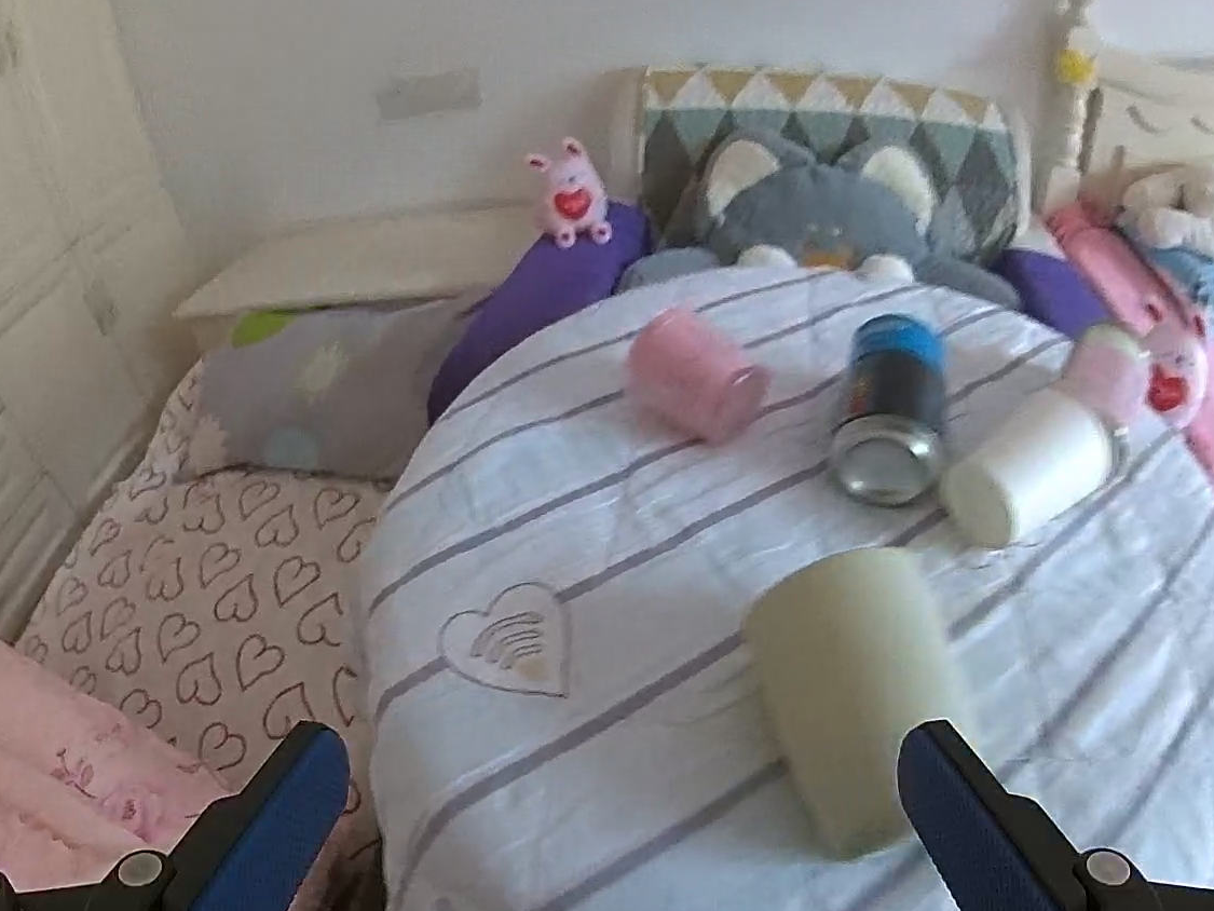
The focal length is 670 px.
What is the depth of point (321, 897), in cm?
53.9
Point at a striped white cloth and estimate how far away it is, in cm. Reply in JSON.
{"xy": [591, 798], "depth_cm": 25.9}
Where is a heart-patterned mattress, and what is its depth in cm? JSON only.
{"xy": [203, 603], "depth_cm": 92.1}
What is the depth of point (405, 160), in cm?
133.7
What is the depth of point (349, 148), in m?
1.330
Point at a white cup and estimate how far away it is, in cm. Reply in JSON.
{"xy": [1028, 468], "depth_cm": 29.5}
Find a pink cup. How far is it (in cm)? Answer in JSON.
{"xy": [696, 371], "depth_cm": 36.9}
